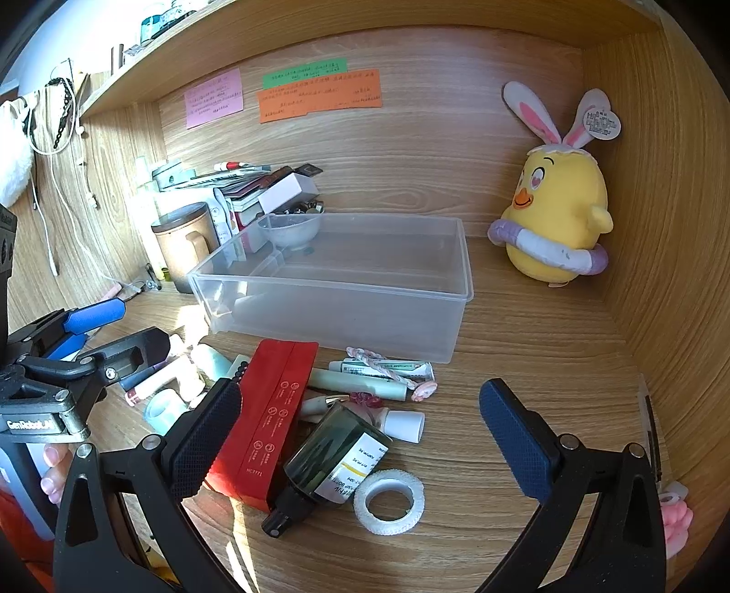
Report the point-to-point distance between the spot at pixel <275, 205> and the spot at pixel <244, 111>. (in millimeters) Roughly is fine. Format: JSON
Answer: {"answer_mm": 202}
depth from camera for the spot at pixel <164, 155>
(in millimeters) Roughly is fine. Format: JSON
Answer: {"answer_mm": 440}
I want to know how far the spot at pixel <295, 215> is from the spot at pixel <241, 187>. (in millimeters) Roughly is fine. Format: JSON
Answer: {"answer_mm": 112}
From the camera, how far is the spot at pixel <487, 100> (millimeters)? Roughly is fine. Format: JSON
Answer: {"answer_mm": 293}
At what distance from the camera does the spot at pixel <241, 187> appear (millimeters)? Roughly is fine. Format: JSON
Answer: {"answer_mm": 371}
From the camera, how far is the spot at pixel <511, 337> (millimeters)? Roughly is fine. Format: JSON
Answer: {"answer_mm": 245}
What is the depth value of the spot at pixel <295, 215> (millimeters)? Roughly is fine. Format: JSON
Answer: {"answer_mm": 349}
